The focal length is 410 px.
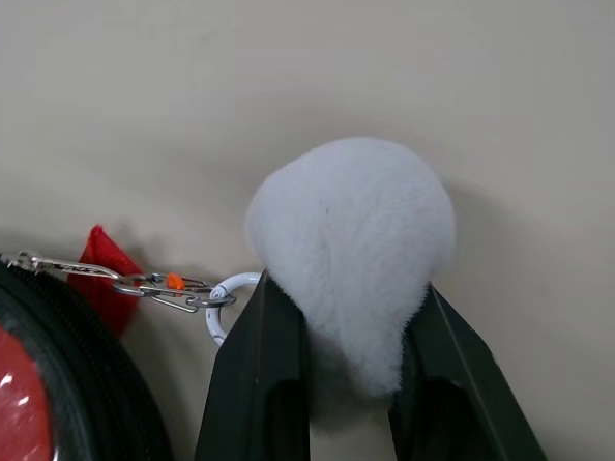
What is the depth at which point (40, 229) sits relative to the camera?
129mm

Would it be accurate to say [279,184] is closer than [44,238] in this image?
Yes

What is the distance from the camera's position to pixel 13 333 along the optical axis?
95 mm

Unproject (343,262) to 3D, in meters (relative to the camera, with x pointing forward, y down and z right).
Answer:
(0.066, 0.005, 0.006)

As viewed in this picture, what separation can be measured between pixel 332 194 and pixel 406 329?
0.03m

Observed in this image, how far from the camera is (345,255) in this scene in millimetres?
66

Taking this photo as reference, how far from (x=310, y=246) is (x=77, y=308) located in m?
0.07

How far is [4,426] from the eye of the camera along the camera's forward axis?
9.3cm

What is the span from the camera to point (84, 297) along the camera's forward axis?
0.10m

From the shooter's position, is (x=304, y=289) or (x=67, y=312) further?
(x=67, y=312)

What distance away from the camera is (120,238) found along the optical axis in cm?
12.6

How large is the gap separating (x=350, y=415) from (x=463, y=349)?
0.02m

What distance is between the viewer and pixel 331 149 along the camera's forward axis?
0.242ft

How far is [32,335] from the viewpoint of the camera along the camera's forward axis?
0.09 meters

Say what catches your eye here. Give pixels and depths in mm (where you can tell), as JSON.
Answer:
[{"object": "white ring", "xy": [224, 305]}, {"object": "short metal chain", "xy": [126, 289]}, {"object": "white fluffy pom-pom", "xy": [354, 252], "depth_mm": 66}]

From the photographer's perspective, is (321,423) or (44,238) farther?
(44,238)

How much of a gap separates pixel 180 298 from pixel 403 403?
71 millimetres

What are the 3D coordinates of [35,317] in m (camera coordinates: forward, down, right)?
(0.096, 0.021, -0.065)
